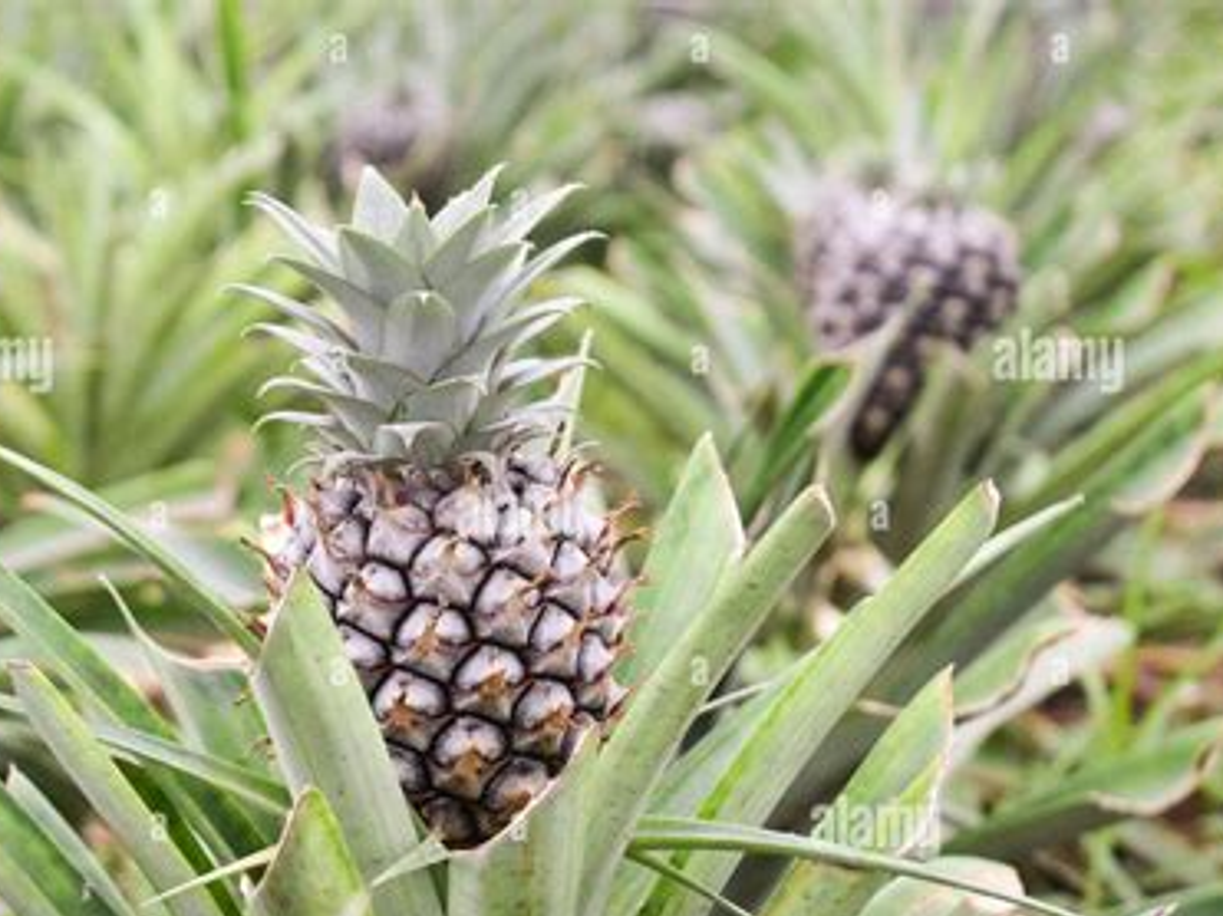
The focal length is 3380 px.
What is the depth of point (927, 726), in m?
1.299
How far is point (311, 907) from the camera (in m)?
1.162
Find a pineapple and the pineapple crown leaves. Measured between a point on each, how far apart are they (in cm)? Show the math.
Pineapple: pixel (453, 499), depth ~ 119.7 cm
Pineapple crown leaves: pixel (420, 324), depth ~ 117.9 cm
Gap across the image ~ 6.2 cm
Depth gap = 119.7 - 117.9 = 1.8 cm
Total distance = sqrt(gap across the image**2 + depth gap**2) = sqrt(6.2**2 + 1.8**2) = 6.5 cm
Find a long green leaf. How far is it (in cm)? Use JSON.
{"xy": [805, 736], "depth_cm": 121.6}
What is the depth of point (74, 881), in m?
1.247
